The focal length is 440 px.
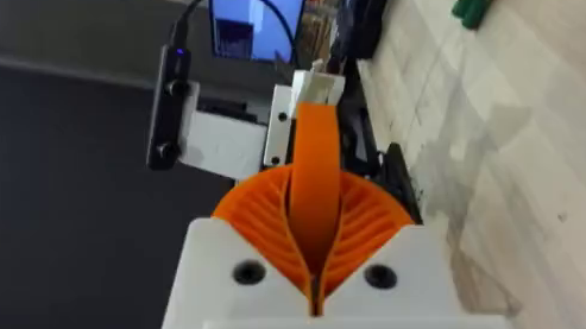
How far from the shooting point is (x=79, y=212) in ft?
8.657

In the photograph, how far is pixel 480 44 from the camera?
429mm

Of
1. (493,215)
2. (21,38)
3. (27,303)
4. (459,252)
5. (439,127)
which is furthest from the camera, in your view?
(21,38)

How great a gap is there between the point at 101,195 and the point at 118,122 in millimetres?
638

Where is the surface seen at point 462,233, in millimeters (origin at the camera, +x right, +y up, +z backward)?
(163, -66, -415)

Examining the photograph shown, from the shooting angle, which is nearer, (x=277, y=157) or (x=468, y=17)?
(x=277, y=157)

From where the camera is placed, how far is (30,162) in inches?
110.87

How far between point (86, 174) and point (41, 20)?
1.314 m

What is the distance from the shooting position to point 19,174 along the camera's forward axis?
2.746 m

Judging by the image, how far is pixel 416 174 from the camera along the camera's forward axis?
54.2 centimetres

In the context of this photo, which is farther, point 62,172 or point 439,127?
point 62,172

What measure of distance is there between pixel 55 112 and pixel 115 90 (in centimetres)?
45.2

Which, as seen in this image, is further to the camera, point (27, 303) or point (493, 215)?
point (27, 303)

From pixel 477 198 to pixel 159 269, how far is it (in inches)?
92.40

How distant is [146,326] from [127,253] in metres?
0.447

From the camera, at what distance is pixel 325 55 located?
1.932 meters

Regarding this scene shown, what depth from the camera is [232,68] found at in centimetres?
345.5

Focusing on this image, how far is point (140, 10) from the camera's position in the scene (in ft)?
10.548

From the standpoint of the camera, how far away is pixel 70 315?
2.258 meters

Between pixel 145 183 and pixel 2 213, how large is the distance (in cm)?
79.9

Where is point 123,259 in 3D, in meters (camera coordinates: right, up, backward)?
(-0.958, -0.536, -2.489)

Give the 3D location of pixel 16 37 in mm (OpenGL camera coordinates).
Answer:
(-2075, 957, -3266)

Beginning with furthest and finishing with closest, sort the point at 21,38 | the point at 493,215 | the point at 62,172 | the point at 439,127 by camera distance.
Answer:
the point at 21,38
the point at 62,172
the point at 439,127
the point at 493,215
